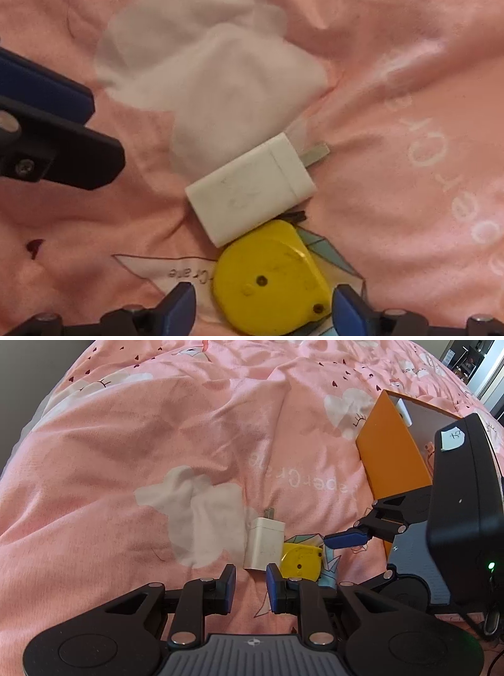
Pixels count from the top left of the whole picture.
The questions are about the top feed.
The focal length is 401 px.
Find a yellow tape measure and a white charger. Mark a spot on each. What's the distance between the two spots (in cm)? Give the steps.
Yellow tape measure: pixel (270, 279), depth ≈ 18.7 cm
White charger: pixel (254, 194), depth ≈ 18.5 cm
Difference across the image ≈ 4.1 cm
Depth difference = 18.7 - 18.5 = 0.2 cm
Straight-line distance = √(difference across the image² + depth difference²) = √(4.1² + 0.2²) = 4.1 cm
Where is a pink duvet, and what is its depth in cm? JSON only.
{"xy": [432, 26], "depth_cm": 18.8}
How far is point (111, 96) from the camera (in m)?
0.18
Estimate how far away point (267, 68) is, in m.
0.20
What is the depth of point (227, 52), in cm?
19.6
